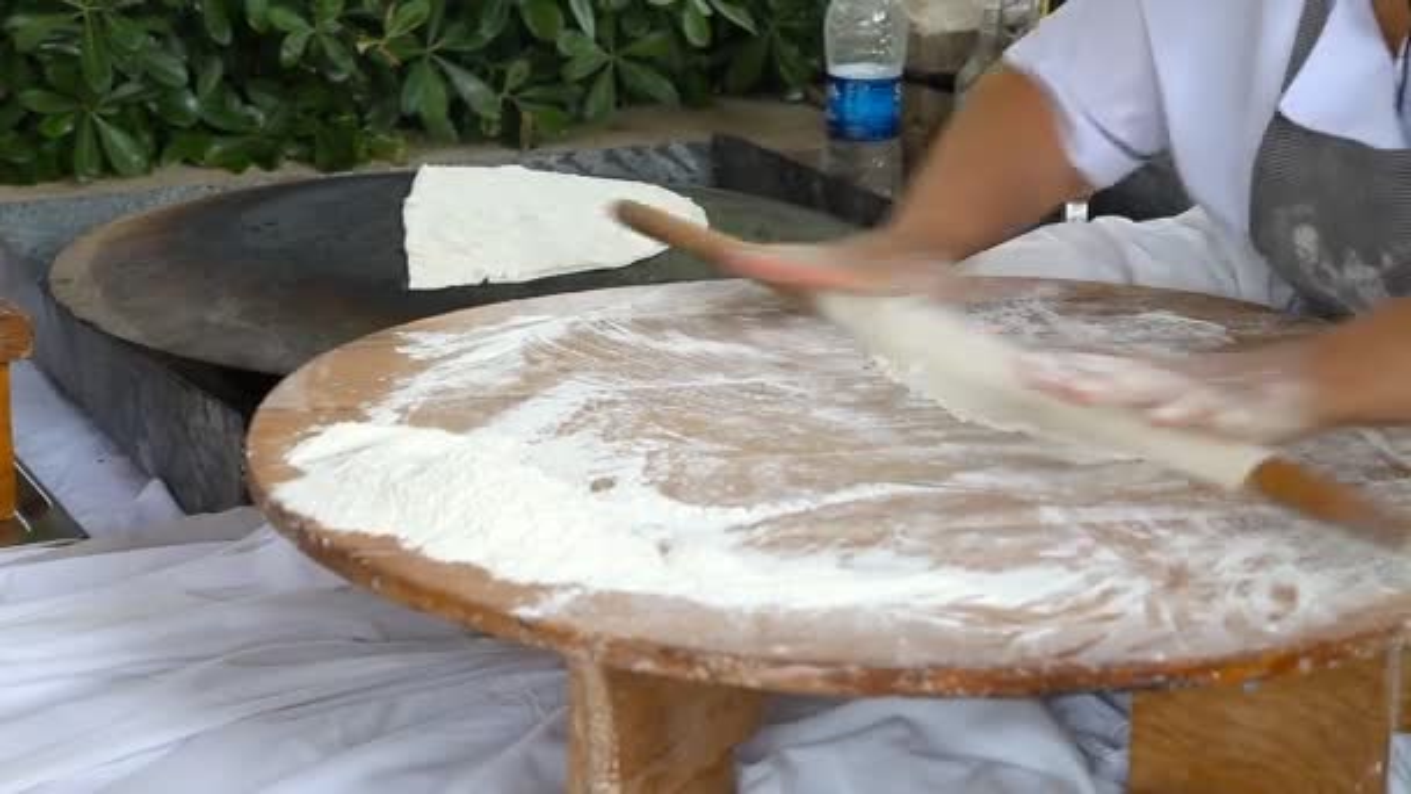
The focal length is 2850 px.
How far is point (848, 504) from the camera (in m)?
1.429
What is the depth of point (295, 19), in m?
2.734
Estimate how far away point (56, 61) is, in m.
2.701
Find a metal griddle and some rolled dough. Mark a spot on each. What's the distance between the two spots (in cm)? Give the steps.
Metal griddle: pixel (321, 270), depth ≈ 221.8 cm
Rolled dough: pixel (1008, 402), depth ≈ 149.7 cm
Offset across the image ≈ 46.9 cm
Depth offset = 221.8 − 149.7 = 72.1 cm
Straight-line distance = √(offset across the image² + depth offset²) = √(46.9² + 72.1²) = 86.0 cm
